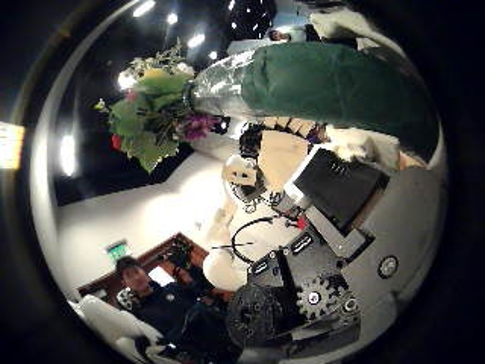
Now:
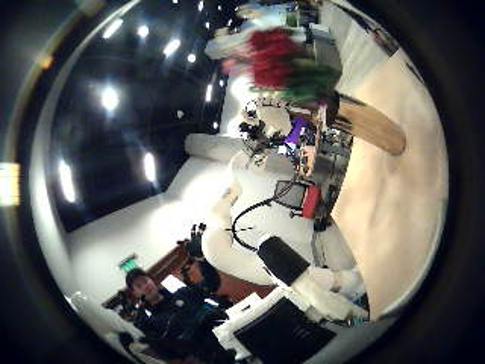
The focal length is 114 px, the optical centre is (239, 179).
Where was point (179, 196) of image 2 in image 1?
[177, 189]
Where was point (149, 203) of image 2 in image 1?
[146, 192]
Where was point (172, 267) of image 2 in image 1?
[161, 260]
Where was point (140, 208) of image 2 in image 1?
[136, 195]
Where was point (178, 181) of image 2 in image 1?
[178, 174]
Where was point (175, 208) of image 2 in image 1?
[171, 200]
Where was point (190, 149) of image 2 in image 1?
[195, 144]
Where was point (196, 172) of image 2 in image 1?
[198, 168]
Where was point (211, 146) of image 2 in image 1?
[217, 145]
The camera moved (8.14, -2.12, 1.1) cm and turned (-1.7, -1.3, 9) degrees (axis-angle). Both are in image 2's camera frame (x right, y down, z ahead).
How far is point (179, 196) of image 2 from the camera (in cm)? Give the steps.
Match in image 1: (177, 189)
Lens distortion: small
With the camera's turn undone = (177, 189) rotated by (1.7, 1.3, -9) degrees = (183, 195)
Disparity in x = 183 - 179 = 4 px, too small to triangulate
Depth by eye: about 252.7 cm
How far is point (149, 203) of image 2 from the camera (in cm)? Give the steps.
Match in image 1: (146, 192)
Lens distortion: too large to triangulate
Depth by eye: about 212.6 cm
